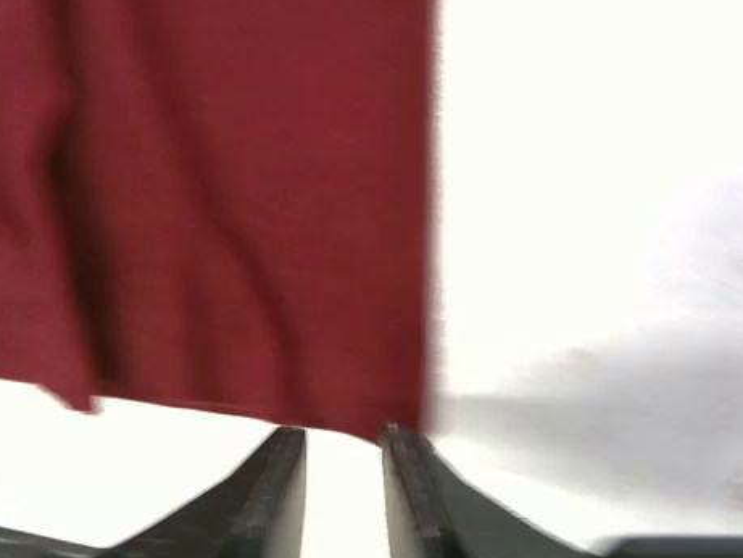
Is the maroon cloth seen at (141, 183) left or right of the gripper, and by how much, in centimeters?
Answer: left by 5.7 cm
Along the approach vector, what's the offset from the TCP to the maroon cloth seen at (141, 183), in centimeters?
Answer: about 7.6 cm
